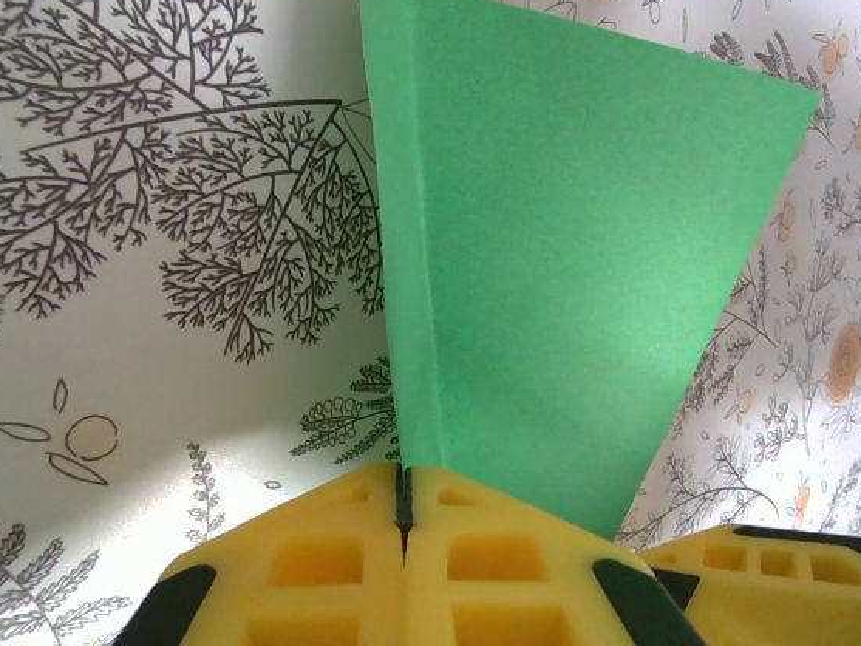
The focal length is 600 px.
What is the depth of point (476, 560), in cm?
7.2
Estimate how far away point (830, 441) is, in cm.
28.2
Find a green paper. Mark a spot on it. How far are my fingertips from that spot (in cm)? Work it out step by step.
Where the fingertips would meet: at (403, 496), depth ≈ 9.4 cm
Green paper: at (580, 175), depth ≈ 11.2 cm
Ahead = object depth − fingertip depth = 11.2 − 9.4 = 1.8 cm
Right of the fingertips ≈ 3.3 cm
Down from the fingertips ≈ -5.3 cm
Distance = √(ahead² + right² + down²) = √(1.8² + 3.3² + (-5.3)²) = 6.5 cm
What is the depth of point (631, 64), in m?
0.105
